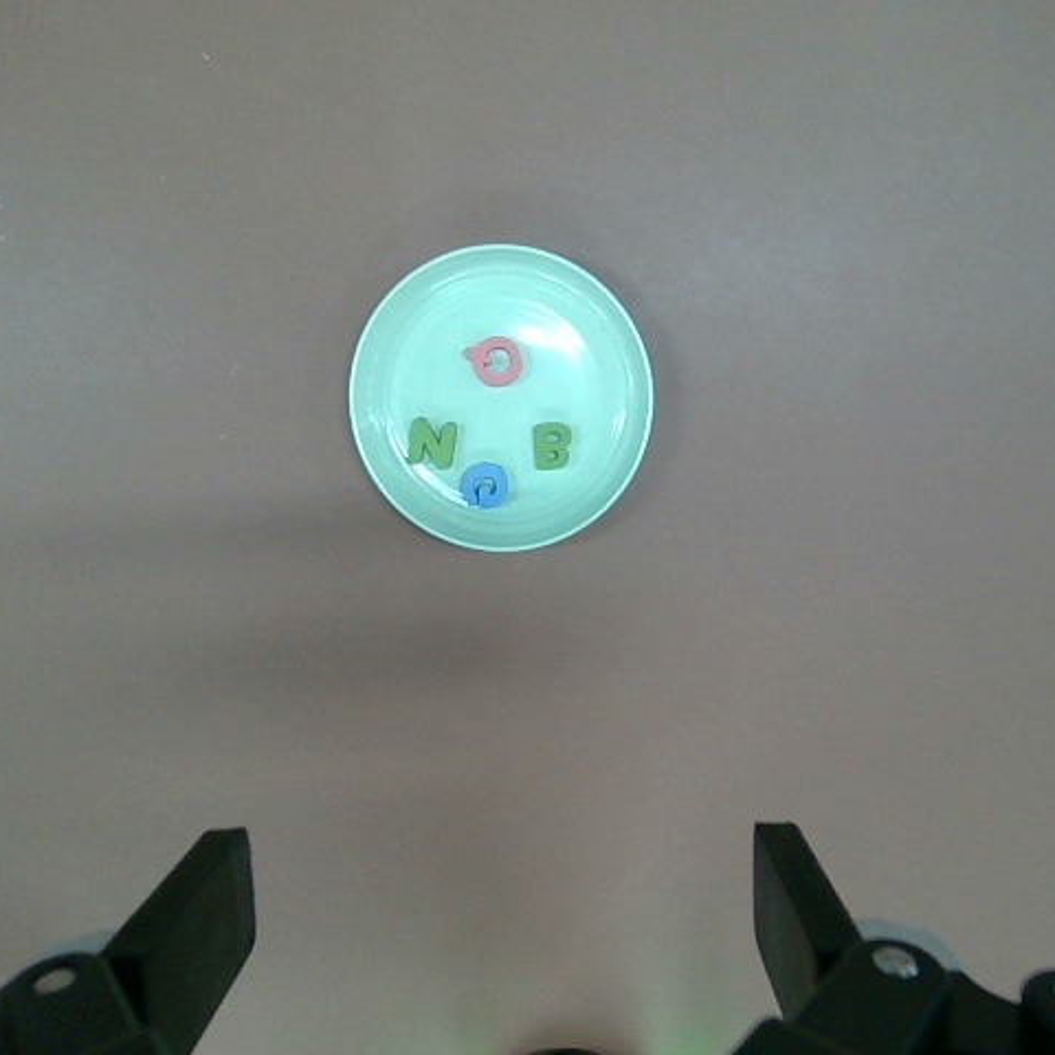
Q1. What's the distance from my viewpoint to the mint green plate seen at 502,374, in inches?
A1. 22.5 in

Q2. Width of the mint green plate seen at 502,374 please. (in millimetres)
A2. 197 mm

